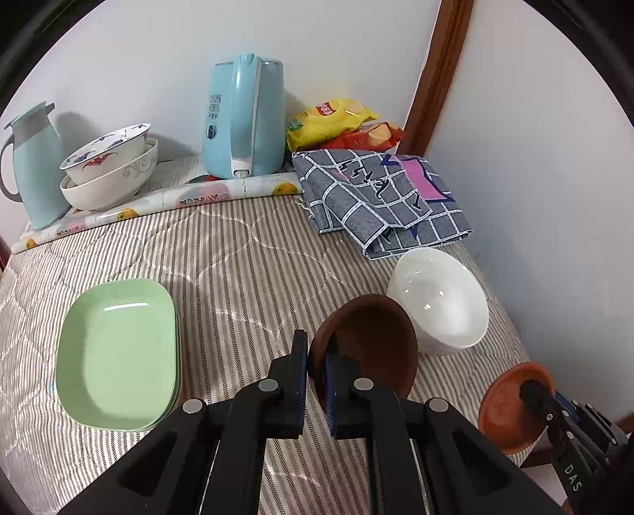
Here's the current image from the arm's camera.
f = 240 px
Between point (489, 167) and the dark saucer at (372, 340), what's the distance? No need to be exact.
499 millimetres
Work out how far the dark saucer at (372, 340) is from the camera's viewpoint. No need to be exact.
136 millimetres
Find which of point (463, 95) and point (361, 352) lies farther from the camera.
Point (463, 95)
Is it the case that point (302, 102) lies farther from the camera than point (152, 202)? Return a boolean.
True
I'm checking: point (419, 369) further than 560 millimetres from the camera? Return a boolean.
False
